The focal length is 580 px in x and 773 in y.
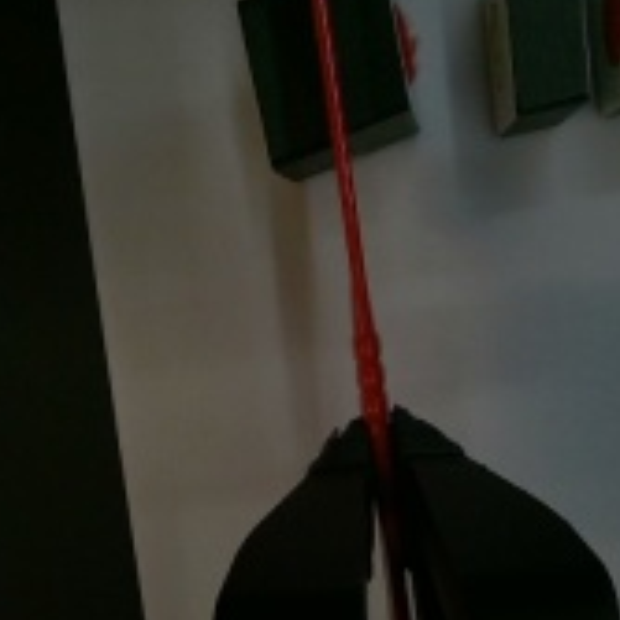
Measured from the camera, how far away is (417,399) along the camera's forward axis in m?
0.201

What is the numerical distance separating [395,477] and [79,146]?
0.532 feet

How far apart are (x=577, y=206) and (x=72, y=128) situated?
0.179m

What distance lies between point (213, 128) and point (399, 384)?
0.307 feet

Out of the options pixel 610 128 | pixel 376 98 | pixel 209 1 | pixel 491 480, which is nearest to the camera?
pixel 491 480

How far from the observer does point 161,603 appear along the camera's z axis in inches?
8.88

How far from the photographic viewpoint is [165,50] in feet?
0.696

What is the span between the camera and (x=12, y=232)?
229 millimetres

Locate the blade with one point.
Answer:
(343, 146)

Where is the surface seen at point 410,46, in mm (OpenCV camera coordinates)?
(33, -64, 192)

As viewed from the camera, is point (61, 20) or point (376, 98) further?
point (61, 20)

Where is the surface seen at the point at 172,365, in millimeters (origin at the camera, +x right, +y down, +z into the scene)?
(-50, 16, 219)

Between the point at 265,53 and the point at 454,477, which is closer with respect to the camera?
the point at 454,477

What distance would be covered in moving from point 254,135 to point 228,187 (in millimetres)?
16

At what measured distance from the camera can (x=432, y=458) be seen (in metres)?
0.104

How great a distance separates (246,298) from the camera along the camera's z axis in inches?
8.33

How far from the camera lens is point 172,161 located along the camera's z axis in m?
0.214

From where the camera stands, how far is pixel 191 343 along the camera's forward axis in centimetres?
21.7
